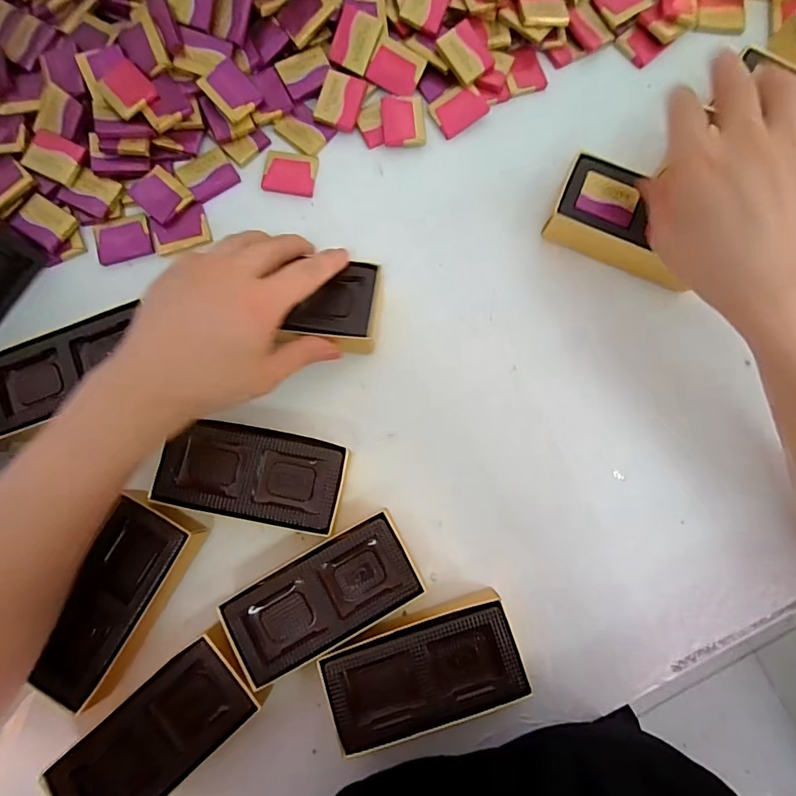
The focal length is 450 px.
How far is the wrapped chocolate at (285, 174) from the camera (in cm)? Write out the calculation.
Edge pixels: (263, 170), (316, 178)
True span ≈ 4.1 cm
Span in the image = √((316 - 263)² + (178 - 170)²) = 54 px
Depth = focal length × true span / span in the image = 450 × 4.1 / 54 = 34.2 cm
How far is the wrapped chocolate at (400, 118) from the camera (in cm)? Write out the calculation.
Edge pixels: (402, 96), (402, 147)
True span ≈ 4.0 cm
Span in the image = 147 - 96 = 51 px
Depth = focal length × true span / span in the image = 450 × 4.0 / 51 = 35.3 cm
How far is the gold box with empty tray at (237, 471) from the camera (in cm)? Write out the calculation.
Edge pixels: (160, 455), (340, 492)
True span ≈ 11.9 cm
Span in the image = √((340 - 160)² + (492 - 455)²) = 184 px
Depth = focal length × true span / span in the image = 450 × 11.9 / 184 = 29.1 cm
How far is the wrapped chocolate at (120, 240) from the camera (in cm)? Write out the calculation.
Edge pixels: (96, 248), (150, 234)
True span ≈ 4.1 cm
Span in the image = √((150 - 96)² + (248 - 234)²) = 56 px
Depth = focal length × true span / span in the image = 450 × 4.1 / 56 = 32.9 cm
